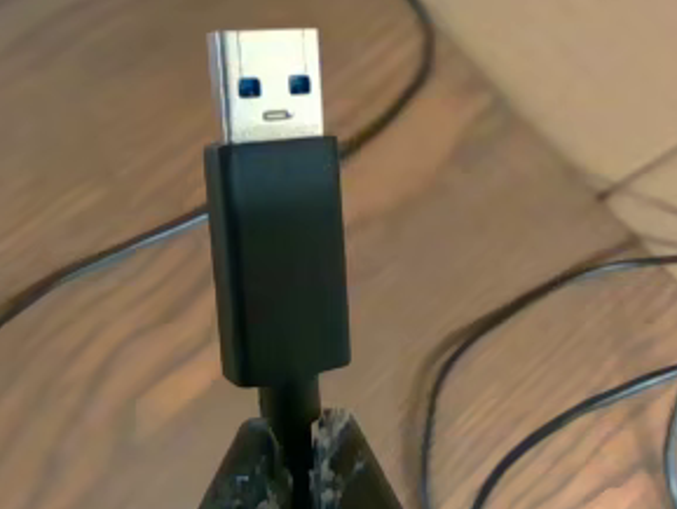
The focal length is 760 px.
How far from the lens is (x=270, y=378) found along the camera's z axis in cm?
9.0

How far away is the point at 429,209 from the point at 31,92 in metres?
0.228

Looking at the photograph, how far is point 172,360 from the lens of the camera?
0.377 m

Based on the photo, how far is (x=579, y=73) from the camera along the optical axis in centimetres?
39.4

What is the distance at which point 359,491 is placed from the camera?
2.97 inches

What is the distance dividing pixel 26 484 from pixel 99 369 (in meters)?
0.061

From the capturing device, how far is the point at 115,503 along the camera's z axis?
35.5 cm

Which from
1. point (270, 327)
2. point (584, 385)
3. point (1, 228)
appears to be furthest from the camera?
point (584, 385)

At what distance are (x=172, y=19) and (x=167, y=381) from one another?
0.205 meters

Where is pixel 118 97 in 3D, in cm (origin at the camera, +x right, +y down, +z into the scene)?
(-12.2, -8.7, 40.8)

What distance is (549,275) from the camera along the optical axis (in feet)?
1.407

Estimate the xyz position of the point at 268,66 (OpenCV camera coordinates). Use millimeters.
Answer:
(-8, -22, 88)

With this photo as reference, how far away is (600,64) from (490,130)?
8.1 centimetres

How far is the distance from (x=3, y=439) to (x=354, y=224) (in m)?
0.207

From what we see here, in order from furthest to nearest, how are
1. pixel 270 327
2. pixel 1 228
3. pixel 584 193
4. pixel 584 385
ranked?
pixel 584 193, pixel 584 385, pixel 1 228, pixel 270 327

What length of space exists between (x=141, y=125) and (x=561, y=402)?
26.8 centimetres

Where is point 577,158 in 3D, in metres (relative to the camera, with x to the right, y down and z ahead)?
(0.134, -0.055, 0.439)

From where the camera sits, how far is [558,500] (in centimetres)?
39.7

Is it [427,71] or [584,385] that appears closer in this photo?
[584,385]

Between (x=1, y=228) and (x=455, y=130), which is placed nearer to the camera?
(x=1, y=228)

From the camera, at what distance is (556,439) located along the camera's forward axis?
0.405 m

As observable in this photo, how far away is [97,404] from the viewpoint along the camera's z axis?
365mm
